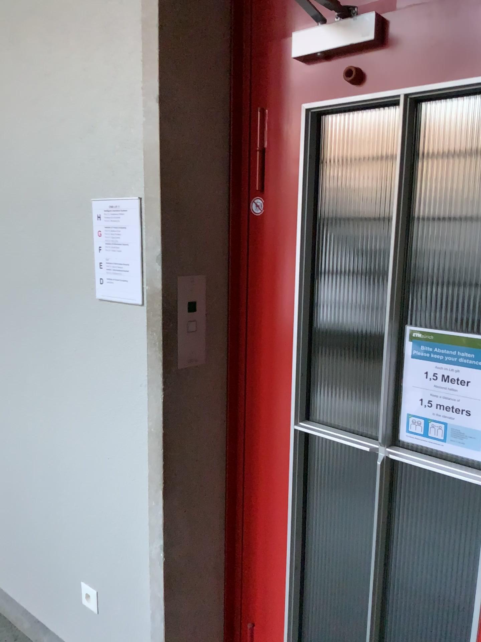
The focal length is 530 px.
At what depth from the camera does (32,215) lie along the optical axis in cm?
184

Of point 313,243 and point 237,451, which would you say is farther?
point 313,243

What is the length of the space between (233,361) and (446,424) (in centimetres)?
63

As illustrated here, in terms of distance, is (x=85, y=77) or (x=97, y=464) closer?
(x=85, y=77)

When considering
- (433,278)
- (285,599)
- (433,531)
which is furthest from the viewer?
(433,531)

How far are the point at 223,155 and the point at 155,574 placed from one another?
122cm

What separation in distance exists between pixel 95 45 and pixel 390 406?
129 centimetres

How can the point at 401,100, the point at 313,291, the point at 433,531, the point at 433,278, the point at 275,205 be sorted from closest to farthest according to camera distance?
the point at 401,100 < the point at 275,205 < the point at 313,291 < the point at 433,278 < the point at 433,531

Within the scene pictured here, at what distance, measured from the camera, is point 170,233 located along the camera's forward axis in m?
1.42

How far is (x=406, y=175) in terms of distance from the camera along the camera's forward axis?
1.26 m

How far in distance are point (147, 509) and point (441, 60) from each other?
140 centimetres

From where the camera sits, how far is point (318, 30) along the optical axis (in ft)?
4.32

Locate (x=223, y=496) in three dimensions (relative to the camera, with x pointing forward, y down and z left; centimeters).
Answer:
(169, 58, 5)

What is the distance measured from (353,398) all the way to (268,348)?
43.8 inches

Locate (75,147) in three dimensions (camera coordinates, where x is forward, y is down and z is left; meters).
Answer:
(1.63, -0.51, 0.50)

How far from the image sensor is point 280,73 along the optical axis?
1425 mm

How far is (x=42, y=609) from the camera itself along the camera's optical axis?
2.11 m

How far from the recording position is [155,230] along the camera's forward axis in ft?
4.64

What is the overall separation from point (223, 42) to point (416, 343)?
95 cm

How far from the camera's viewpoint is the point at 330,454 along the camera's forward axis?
2561 mm

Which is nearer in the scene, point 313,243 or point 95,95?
point 95,95

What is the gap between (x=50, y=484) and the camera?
196 cm

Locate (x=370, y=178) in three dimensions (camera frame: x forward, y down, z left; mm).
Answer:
(2293, -582, -563)
